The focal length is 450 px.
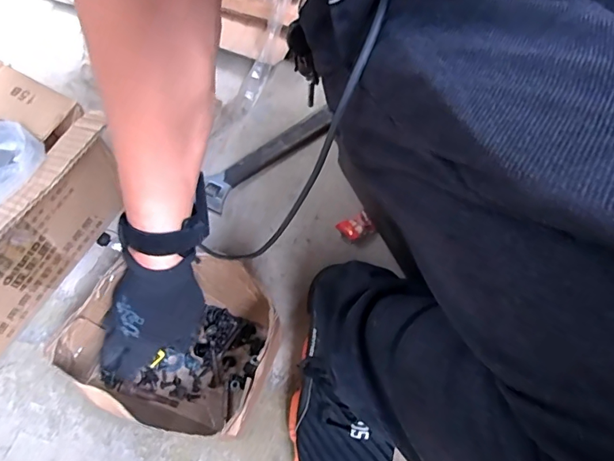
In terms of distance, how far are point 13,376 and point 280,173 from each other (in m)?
0.402

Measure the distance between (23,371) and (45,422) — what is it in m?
0.064

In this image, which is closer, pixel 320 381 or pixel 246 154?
pixel 320 381

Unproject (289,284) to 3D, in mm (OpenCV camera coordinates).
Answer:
(-22, 67, 564)

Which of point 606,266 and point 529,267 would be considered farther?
point 529,267

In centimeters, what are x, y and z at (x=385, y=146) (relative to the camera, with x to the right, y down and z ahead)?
(4.6, -4.9, 26.5)

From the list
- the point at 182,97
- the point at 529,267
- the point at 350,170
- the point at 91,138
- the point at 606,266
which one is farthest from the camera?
the point at 350,170

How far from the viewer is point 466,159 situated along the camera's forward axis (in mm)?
180

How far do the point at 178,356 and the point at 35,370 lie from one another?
0.161 m

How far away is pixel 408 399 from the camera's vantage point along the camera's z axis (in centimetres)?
23.8

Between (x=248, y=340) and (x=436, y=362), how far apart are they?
33.9cm

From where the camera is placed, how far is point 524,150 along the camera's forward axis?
6.31 inches

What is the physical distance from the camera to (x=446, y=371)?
0.210 m

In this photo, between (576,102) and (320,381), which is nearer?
(576,102)

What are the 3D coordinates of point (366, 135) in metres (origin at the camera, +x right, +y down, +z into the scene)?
(0.038, -0.060, 0.285)

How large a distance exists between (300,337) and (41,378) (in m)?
0.294

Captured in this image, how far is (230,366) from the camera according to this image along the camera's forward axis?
515 millimetres

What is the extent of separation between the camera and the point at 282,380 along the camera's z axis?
1.693 ft

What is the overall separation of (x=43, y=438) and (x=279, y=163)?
1.403ft

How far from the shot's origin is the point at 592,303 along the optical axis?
0.146 metres

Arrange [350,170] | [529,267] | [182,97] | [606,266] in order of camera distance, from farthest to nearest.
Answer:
1. [350,170]
2. [182,97]
3. [529,267]
4. [606,266]

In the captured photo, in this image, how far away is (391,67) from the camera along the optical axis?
23.5cm

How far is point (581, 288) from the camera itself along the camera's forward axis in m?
0.149
